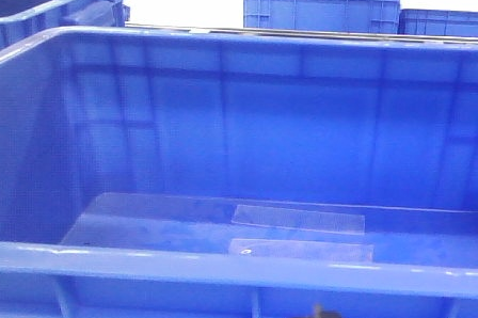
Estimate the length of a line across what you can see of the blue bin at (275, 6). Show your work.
Actual span ≈ 42.0 cm
Opposite edges: (243, 4), (399, 11)
Span in pixels = √((399 − 243)² + (11 − 4)²) = 156 px
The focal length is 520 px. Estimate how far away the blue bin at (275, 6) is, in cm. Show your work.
Distance from the camera = focal length × actual span / span in pixels = 520 × 42.0 / 156 = 140.0 cm
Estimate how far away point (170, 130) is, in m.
0.487
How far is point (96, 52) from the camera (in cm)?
45.5
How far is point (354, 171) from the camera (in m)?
0.500
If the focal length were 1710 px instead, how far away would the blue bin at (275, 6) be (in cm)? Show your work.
Distance from the camera = focal length × actual span / span in pixels = 1710 × 42.0 / 156 = 460.4 cm
